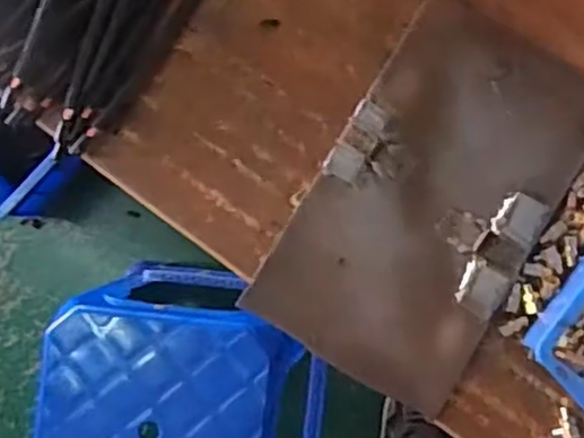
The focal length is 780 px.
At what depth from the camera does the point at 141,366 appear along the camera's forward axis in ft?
3.209

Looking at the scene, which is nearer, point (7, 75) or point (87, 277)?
point (7, 75)

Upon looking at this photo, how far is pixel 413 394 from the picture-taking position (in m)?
0.615

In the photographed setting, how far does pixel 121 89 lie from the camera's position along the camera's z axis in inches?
25.73

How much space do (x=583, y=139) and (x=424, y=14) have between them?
0.161 meters

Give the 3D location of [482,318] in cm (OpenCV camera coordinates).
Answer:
(15.0, 7.8, 60.6)

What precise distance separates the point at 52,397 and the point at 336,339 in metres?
0.515

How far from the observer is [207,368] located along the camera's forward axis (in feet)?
3.154

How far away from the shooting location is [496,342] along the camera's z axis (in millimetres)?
619

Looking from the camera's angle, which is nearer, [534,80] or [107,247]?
[534,80]

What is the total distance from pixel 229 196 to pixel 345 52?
155 mm

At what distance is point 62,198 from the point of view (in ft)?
4.669

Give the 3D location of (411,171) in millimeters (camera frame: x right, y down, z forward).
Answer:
(95, -38, 615)

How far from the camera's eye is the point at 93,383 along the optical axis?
97.9 cm

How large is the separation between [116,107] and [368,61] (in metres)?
0.214

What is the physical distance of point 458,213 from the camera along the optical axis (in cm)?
61.1

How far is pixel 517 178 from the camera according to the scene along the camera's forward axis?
60.9cm

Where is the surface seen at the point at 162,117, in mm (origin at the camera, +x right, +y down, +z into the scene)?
(-109, -85, 658)

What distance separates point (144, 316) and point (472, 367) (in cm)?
48.5

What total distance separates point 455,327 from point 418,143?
14.8cm
